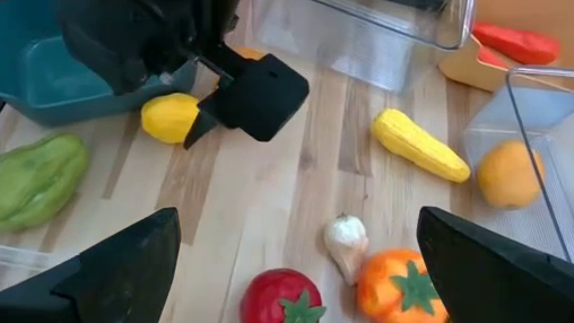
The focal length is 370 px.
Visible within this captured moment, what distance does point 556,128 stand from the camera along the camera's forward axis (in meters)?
0.494

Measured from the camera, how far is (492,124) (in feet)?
1.486

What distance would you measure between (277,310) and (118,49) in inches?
8.33

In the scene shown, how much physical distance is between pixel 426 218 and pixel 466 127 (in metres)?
0.408

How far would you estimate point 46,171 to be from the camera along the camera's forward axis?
0.304 meters

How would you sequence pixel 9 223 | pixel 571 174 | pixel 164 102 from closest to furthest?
pixel 9 223
pixel 164 102
pixel 571 174

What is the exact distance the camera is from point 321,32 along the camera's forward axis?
0.417m

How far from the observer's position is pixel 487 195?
16.33 inches

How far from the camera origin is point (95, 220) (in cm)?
33.9

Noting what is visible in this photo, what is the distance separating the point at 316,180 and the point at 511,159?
204mm

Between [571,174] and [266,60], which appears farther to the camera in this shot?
[571,174]

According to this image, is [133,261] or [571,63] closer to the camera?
[133,261]

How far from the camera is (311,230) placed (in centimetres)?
37.5

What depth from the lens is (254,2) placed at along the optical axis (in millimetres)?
423

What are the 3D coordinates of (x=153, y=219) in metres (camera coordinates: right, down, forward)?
(-0.035, 0.015, 0.093)

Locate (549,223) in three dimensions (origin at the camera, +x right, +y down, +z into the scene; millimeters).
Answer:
(299, 70, 429)

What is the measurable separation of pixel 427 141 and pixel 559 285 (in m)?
0.362

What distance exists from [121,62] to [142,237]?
11.9 centimetres

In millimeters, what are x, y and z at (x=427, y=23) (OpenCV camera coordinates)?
(202, -200, 538)

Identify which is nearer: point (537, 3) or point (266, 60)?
point (266, 60)

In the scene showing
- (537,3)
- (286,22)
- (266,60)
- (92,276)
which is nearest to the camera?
(92,276)

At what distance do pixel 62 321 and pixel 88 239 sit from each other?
321 millimetres

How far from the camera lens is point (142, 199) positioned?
1.169 ft
